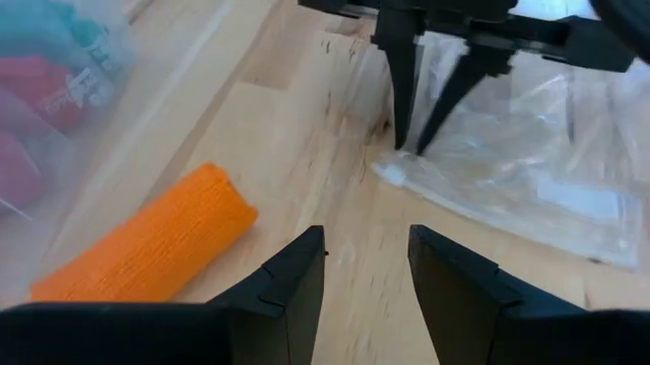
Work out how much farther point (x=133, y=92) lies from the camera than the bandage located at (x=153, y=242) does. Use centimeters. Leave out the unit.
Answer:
9.5
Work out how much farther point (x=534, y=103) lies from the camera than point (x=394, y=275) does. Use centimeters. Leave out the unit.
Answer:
7.1
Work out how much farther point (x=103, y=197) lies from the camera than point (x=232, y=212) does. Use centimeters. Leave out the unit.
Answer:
3.2
